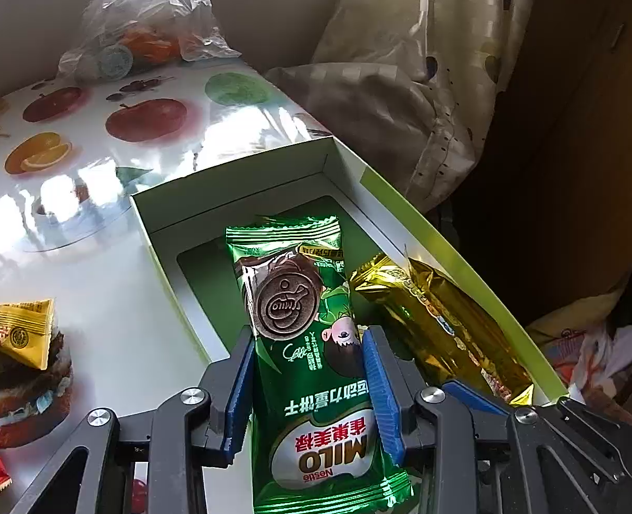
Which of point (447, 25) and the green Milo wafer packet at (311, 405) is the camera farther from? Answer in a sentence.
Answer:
Between point (447, 25) and the green Milo wafer packet at (311, 405), the more distant from the lens is point (447, 25).
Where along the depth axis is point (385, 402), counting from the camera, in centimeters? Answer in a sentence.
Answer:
Point (385, 402) lies at roughly 8 centimeters from the camera.
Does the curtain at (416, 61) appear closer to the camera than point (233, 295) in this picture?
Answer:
nope
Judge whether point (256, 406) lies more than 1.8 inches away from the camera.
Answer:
yep
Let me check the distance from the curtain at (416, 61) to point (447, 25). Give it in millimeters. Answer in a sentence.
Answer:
The vector from the curtain at (416, 61) to point (447, 25) has a length of 104 millimeters.
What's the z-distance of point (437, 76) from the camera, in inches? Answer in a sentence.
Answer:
The depth of point (437, 76) is 17 inches.
